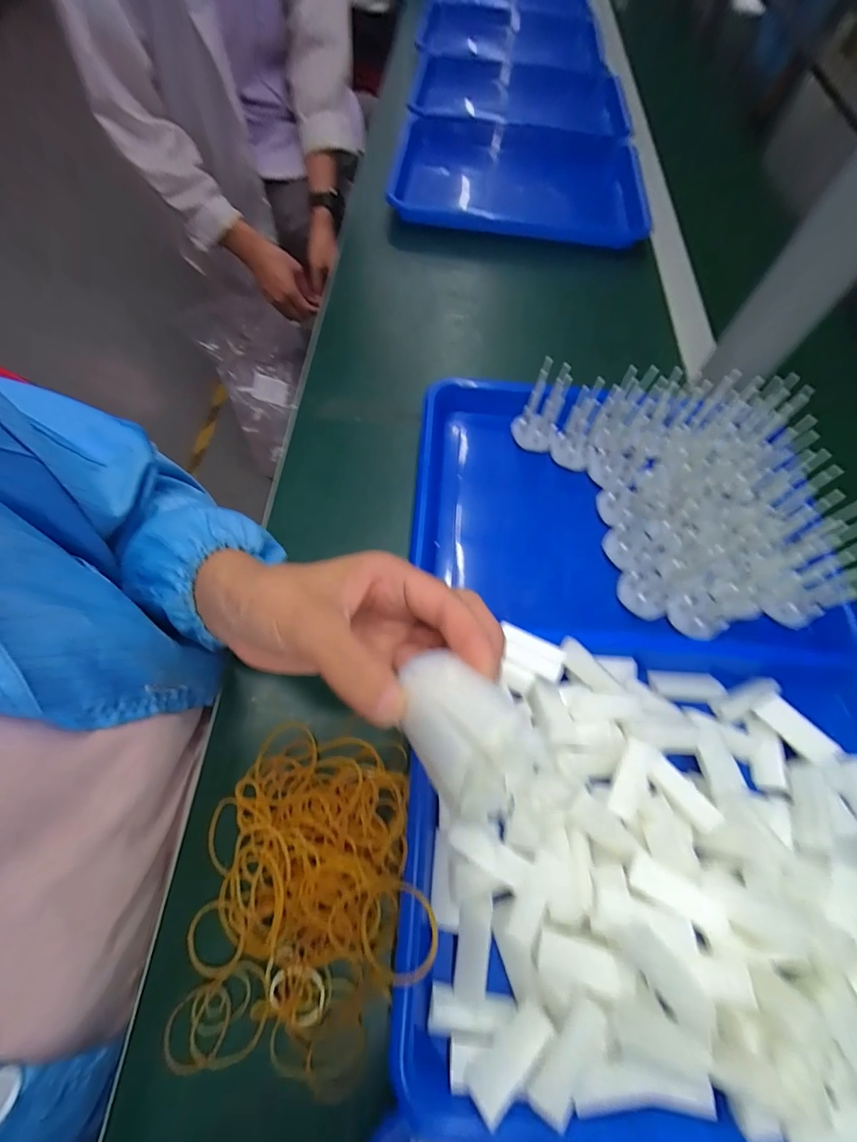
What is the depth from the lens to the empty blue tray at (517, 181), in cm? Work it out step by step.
Opposite edges: (391, 171), (647, 202)
True span parallel to the image plane ≈ 36.6 cm
Span in pixels = √((647 − 391)² + (202 − 171)²) = 258 px
Focal length ≈ 440 px
Depth = focal length × true span ÷ span in pixels = 440 × 36.6 ÷ 258 = 62.4 cm
